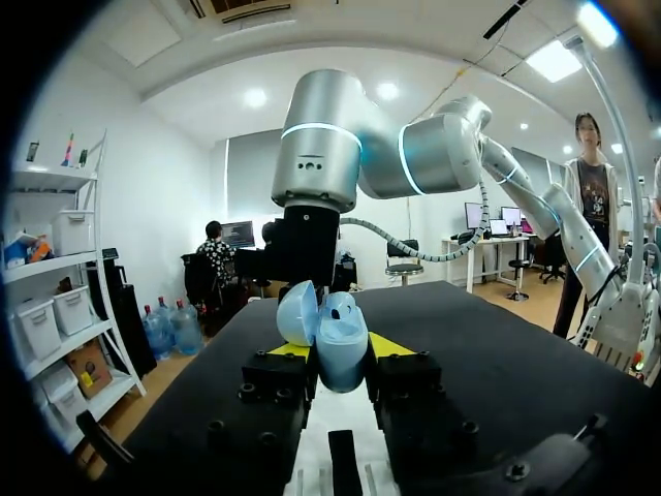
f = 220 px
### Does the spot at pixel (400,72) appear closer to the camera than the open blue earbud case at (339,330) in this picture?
nope

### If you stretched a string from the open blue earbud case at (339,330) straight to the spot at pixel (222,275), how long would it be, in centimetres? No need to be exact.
203cm

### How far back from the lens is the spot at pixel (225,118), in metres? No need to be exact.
2.03m

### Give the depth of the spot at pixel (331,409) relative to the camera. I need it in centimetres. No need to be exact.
21cm

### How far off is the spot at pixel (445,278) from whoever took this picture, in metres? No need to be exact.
2.75m

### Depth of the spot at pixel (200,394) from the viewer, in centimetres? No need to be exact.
22cm

